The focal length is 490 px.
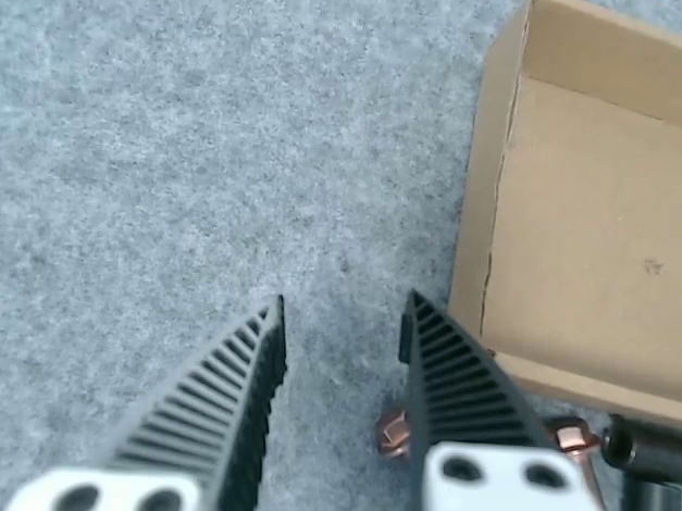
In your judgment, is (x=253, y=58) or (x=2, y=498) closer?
(x=2, y=498)

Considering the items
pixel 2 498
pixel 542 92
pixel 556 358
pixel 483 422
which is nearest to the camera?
pixel 483 422

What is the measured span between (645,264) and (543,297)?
5.3cm

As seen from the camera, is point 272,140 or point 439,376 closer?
point 439,376

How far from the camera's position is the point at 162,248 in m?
0.18

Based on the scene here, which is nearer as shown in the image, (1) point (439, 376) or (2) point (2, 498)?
(1) point (439, 376)

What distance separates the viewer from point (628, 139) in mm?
227

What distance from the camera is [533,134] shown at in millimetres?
217

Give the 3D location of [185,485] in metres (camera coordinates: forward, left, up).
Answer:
(0.071, 0.022, -0.033)

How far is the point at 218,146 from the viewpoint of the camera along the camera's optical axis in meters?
0.19

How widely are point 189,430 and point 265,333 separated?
31 mm

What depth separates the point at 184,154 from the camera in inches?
7.40

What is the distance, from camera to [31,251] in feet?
0.55

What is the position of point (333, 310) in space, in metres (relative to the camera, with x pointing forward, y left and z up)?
(0.182, 0.003, -0.020)

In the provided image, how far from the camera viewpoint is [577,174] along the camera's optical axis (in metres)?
0.22

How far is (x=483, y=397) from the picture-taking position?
95 millimetres

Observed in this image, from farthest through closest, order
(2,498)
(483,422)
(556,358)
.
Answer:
(556,358)
(2,498)
(483,422)

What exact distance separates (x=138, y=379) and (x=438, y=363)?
0.11 metres

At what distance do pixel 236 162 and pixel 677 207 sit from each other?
0.20 meters

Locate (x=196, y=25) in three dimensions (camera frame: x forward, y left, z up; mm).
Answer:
(206, 60, 96)

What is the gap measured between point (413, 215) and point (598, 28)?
103 mm

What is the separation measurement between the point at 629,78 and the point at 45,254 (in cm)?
24.8

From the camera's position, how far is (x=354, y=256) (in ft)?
0.62
